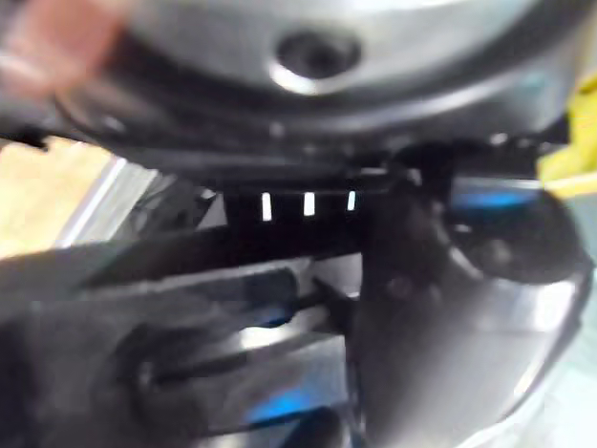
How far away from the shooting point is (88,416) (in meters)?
0.062

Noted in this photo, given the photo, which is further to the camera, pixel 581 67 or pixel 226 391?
pixel 226 391

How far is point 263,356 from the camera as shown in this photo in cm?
6.5

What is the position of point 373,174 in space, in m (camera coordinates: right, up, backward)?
(0.016, 0.011, -0.061)

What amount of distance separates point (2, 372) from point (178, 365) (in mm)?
33

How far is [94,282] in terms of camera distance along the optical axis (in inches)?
2.54

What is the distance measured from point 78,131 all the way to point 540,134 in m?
0.095

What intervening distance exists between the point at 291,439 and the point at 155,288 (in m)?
0.048

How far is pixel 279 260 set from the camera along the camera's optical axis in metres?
0.065

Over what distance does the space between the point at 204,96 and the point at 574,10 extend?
0.056 metres

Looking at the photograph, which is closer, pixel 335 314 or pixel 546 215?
pixel 546 215

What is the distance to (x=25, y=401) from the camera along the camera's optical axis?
0.186ft

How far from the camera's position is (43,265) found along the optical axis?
0.219 feet

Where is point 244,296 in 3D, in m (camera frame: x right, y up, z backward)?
(-0.012, -0.016, -0.064)

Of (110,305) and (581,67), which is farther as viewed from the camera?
(110,305)

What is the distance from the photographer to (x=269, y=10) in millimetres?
40

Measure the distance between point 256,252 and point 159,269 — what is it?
22 millimetres

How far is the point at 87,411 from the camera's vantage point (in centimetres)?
6.2

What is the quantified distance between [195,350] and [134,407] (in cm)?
2.0

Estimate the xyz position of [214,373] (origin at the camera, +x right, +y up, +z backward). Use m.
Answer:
(-0.019, -0.033, -0.063)

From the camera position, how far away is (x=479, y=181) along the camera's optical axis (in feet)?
0.168
